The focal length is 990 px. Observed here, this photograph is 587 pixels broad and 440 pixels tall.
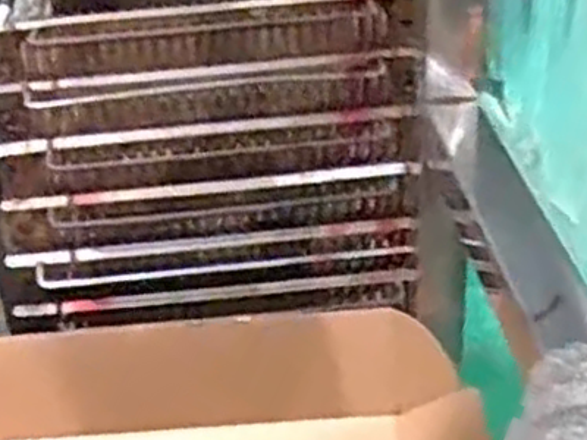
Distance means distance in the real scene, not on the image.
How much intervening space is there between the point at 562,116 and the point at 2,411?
2074 millimetres

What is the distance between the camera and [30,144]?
940 millimetres

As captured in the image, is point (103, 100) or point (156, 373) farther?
point (103, 100)

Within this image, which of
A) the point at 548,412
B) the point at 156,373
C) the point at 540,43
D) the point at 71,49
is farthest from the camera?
the point at 540,43

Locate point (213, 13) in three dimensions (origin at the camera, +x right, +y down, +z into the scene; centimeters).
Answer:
(-7.8, -20.1, 95.6)

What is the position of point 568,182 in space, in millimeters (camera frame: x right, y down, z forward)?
(707, -97, 2586)

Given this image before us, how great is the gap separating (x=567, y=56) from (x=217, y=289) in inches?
67.22

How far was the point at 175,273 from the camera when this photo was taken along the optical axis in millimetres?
950

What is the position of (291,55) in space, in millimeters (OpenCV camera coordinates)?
(-2, -162, 966)

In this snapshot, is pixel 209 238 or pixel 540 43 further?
pixel 540 43

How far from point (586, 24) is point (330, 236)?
153.5 cm

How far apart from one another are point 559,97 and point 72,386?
2050 millimetres

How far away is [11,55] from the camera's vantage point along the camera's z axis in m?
0.930

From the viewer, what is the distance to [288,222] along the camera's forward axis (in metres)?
0.971

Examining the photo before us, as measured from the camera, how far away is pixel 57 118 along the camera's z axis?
0.937 meters

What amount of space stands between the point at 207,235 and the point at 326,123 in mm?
160

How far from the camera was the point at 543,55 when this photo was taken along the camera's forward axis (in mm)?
2574

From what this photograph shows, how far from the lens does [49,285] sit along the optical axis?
0.902 m

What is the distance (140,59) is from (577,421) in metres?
0.673

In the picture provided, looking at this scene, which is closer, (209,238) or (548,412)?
(548,412)

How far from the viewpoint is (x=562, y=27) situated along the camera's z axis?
2415 millimetres

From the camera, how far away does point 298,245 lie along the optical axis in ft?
3.184

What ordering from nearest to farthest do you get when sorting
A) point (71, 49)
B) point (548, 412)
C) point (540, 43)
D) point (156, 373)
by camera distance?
point (548, 412), point (156, 373), point (71, 49), point (540, 43)
